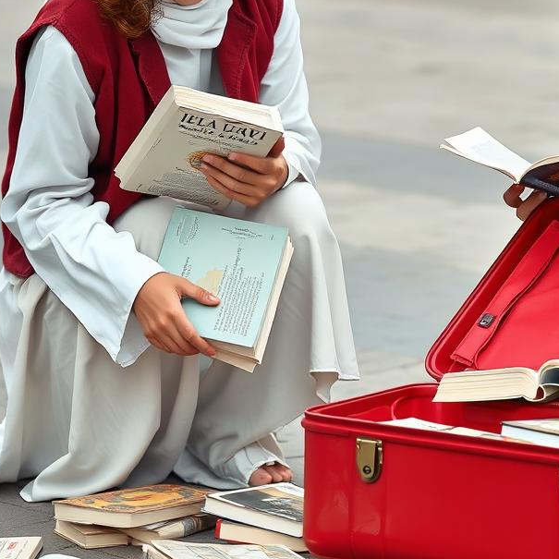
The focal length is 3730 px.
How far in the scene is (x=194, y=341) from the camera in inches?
282

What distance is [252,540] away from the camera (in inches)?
281

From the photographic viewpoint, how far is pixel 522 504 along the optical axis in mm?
6375

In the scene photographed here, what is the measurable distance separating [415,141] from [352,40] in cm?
411

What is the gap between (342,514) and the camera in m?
6.74

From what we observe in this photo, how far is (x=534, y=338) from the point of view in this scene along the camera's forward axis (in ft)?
23.9

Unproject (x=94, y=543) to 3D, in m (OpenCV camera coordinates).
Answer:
(-0.35, 0.50, 7.13)

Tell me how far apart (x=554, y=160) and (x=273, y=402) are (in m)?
1.10

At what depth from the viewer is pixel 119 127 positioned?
7551 mm

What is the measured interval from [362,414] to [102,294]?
572 millimetres

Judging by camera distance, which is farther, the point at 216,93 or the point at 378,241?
the point at 378,241

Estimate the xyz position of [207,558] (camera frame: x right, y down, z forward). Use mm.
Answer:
(-126, 489, 6556)

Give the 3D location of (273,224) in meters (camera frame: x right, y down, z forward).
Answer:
(-0.01, -0.11, 7.56)

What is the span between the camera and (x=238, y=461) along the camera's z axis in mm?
7854

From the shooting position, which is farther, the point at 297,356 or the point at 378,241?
the point at 378,241

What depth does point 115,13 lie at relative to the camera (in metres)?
7.43

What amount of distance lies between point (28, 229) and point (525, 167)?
1.04 metres

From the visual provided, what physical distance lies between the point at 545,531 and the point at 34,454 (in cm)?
186

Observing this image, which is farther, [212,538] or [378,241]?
[378,241]

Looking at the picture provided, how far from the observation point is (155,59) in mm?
7571

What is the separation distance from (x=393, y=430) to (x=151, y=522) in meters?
0.78
